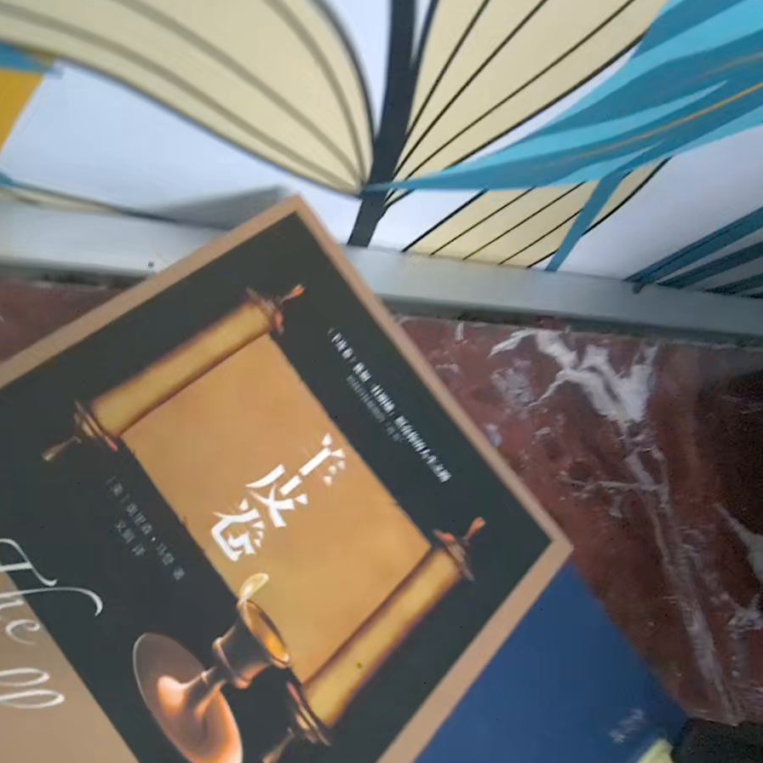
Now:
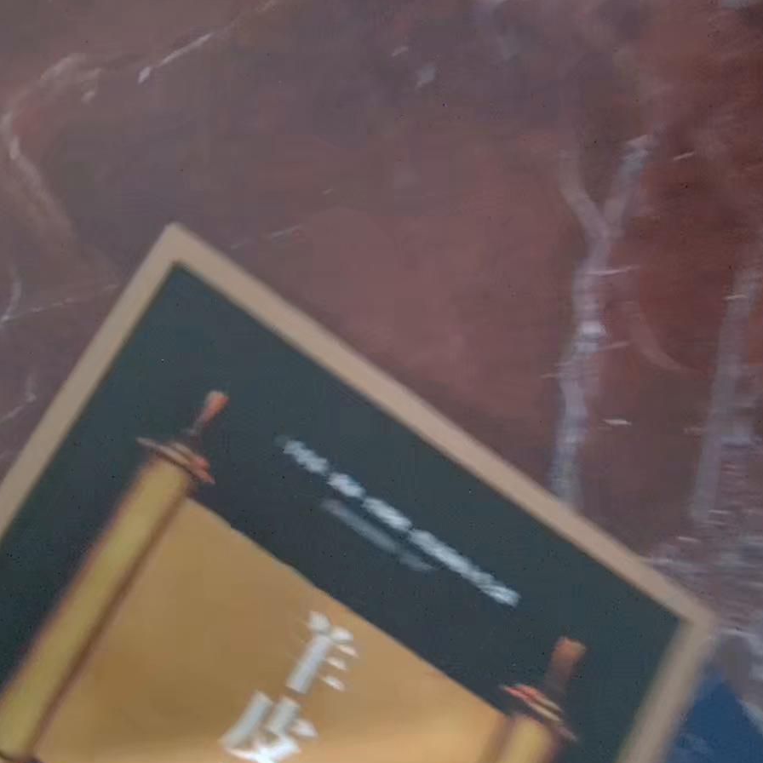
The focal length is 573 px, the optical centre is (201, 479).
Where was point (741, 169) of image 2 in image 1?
[623, 629]
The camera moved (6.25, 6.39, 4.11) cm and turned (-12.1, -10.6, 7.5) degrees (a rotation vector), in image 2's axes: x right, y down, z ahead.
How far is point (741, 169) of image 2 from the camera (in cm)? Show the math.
In image 1: (623, 629)
Lens distortion: small, but non-square pixels can throw off triangulation
Estimated depth ≈ 15.4 cm
